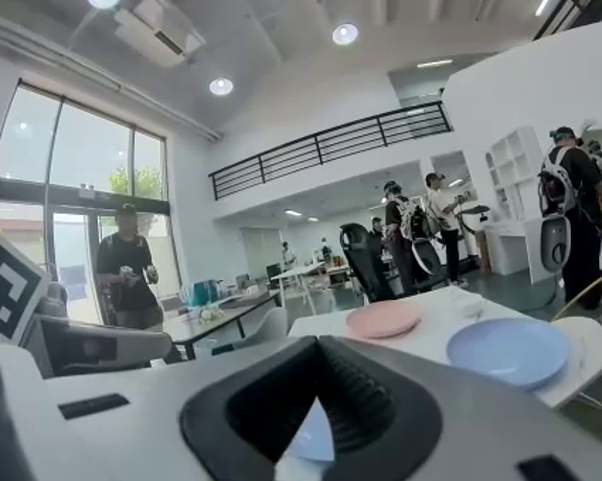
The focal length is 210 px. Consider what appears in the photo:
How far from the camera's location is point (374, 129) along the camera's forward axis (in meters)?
4.359

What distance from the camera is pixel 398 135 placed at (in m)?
4.189

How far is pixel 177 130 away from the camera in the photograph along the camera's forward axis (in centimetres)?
476.0

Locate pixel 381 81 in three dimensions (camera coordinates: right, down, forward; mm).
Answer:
(1899, -3874, 4218)

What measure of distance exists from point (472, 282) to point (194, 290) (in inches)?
169.90

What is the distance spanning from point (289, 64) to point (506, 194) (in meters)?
5.906

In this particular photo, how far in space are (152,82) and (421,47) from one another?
6.594 metres

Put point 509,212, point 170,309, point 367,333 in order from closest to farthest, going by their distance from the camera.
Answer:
point 367,333 → point 509,212 → point 170,309

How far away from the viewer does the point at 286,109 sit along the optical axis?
499.1 centimetres

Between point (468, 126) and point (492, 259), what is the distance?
2479 mm

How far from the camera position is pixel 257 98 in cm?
520.5

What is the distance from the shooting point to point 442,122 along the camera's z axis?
12.714 feet

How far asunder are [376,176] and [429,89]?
148.85 inches

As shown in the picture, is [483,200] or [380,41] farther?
[380,41]

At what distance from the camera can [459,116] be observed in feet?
10.349

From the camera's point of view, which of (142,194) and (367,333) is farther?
(142,194)

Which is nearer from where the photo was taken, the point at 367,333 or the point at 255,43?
the point at 367,333

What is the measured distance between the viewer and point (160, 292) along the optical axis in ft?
13.165

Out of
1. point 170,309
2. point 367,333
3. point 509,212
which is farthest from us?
point 170,309

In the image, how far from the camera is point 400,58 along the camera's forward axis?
3980 mm

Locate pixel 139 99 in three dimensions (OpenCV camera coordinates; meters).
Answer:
(-3.493, -2.943, 3.482)

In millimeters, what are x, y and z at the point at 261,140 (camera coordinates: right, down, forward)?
(-1064, -2602, 5258)

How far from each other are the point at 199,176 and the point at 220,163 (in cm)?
75.4
